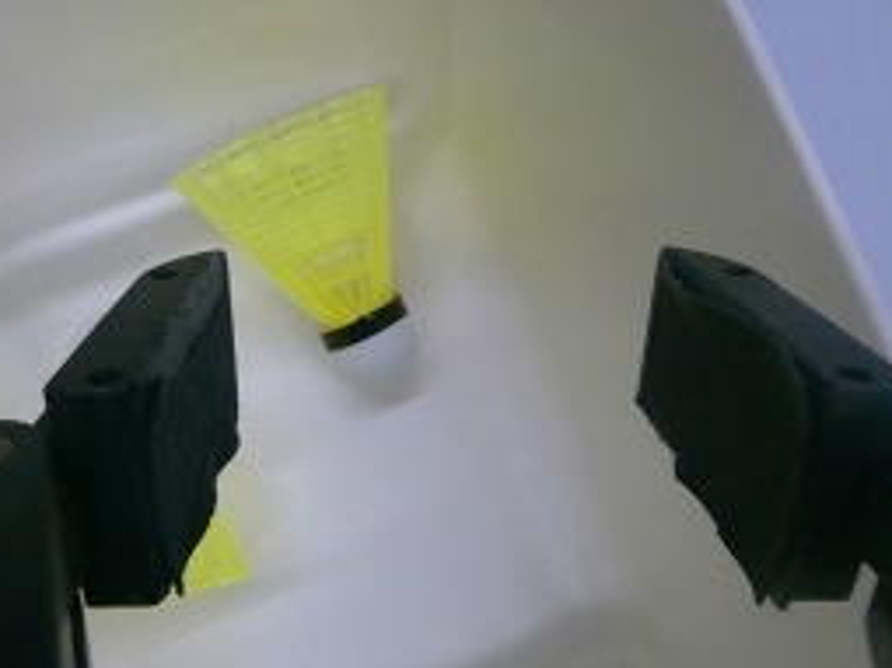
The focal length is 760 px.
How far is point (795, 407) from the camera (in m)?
0.08
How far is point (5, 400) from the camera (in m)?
0.23
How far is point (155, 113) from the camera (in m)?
0.23
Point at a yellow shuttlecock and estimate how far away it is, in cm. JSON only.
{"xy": [320, 232], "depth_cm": 21.4}
